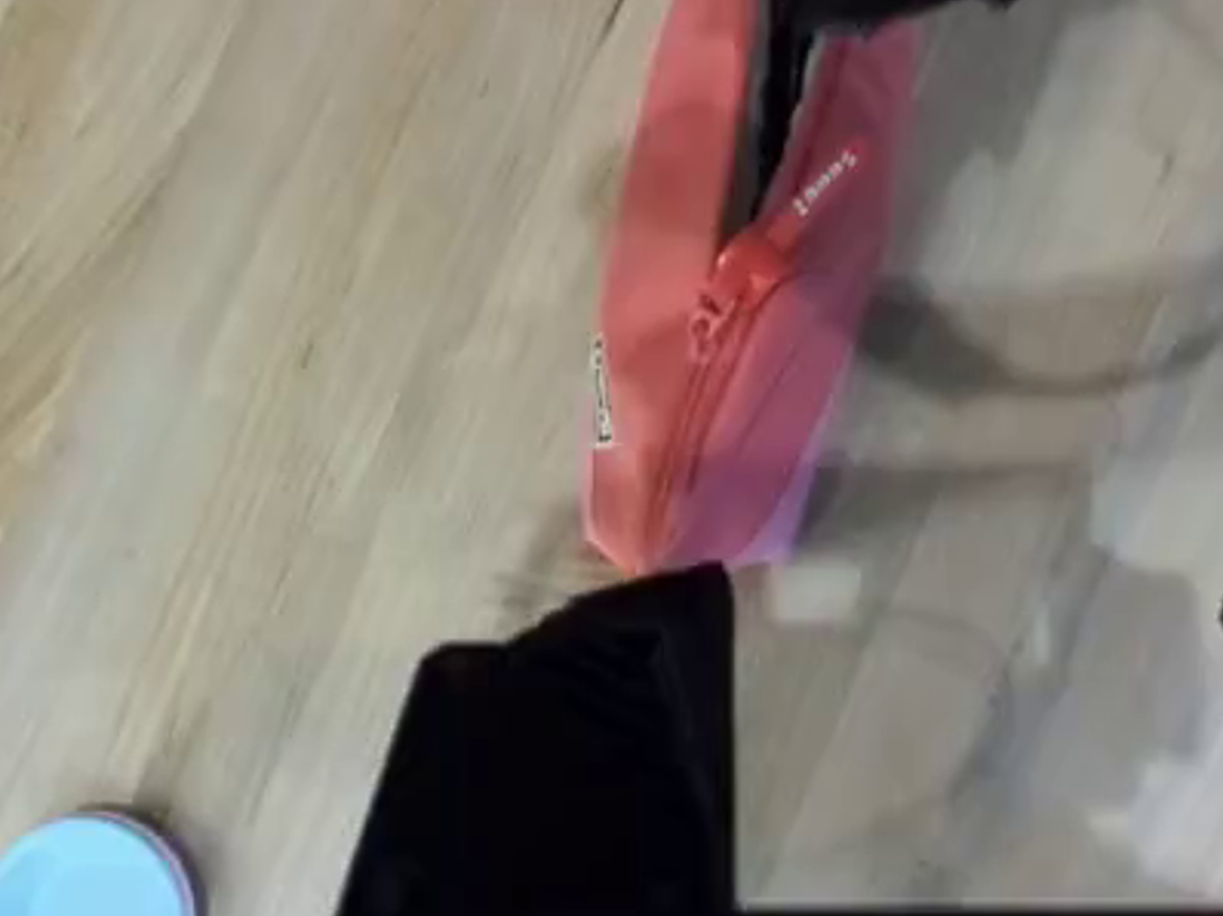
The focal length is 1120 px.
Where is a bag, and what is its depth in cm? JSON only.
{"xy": [729, 318], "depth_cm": 33.2}
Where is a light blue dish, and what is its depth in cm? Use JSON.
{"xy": [90, 899], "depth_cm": 41.0}
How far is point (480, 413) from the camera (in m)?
0.42
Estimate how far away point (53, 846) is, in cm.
40.7
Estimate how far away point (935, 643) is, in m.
0.40
